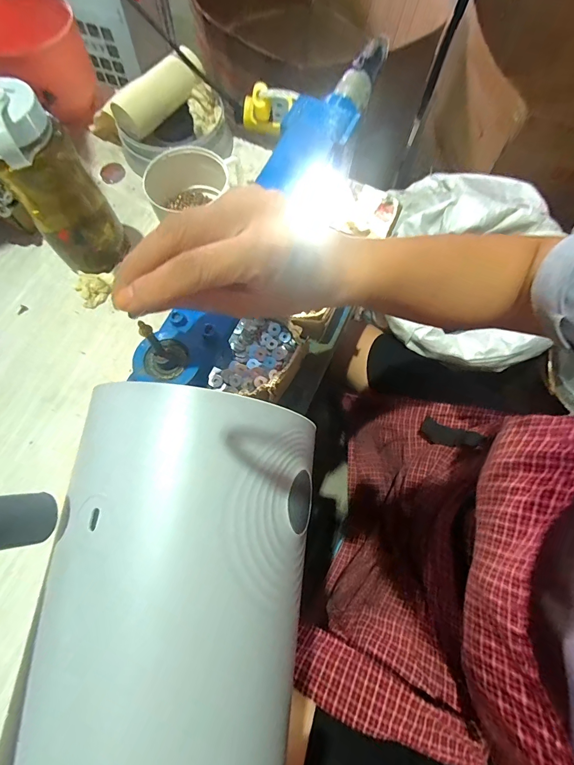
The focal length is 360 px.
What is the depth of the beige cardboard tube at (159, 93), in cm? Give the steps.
Edge pixels: (118, 127), (196, 55)
Actual span ≈ 15.1 cm
Apparent span = √((196 − 118)² + (127 − 55)²) = 106 px
Distance = focal length × actual span / apparent span = 360 × 15.1 / 106 = 51.3 cm
